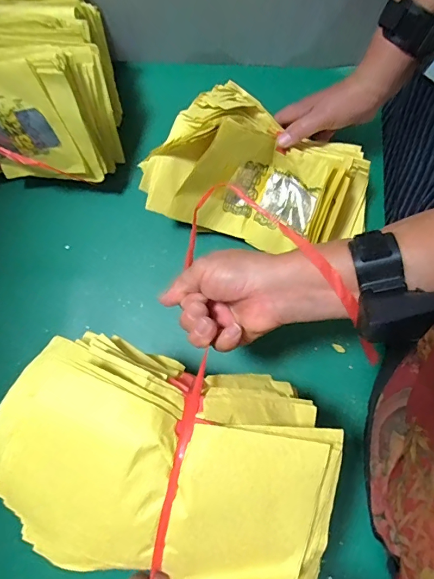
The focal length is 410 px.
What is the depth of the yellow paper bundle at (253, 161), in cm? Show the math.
Edges: (170, 132), (363, 231)
Actual span ≈ 24.8 cm
Span in the image = √((363 − 170)² + (231 − 132)²) = 217 px
Distance from the camera = focal length × actual span / span in the image = 410 × 24.8 / 217 = 46.9 cm
